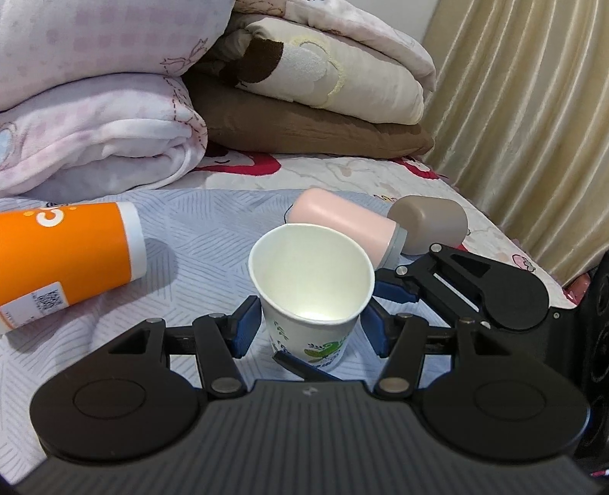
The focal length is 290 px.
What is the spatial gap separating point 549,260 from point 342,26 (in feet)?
2.841

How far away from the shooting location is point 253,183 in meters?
0.407

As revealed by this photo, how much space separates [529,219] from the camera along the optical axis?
0.717 meters

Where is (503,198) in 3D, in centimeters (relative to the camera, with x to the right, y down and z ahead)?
(69.7, -16.7, 81.4)

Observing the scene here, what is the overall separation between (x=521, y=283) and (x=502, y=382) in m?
0.101

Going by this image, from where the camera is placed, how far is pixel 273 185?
0.421m

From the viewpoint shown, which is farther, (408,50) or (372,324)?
(408,50)

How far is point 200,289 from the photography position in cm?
21.4

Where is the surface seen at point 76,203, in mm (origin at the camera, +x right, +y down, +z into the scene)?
(-254, -46, 240)

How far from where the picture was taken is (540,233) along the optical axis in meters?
0.679

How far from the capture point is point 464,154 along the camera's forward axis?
0.988 metres

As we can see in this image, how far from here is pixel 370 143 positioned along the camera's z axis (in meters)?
0.612

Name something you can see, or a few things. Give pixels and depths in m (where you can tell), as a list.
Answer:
- pink bottle (343, 225)
- taupe cap (431, 225): 0.315 m
- curtain (534, 114): 0.663 m
- white paper cup (311, 290)
- orange canister (64, 260): 0.125 m

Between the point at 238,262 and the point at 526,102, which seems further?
the point at 526,102

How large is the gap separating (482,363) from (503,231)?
986 millimetres

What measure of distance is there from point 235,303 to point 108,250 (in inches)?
4.14

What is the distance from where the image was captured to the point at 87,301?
0.520ft

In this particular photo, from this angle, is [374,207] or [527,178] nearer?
[374,207]
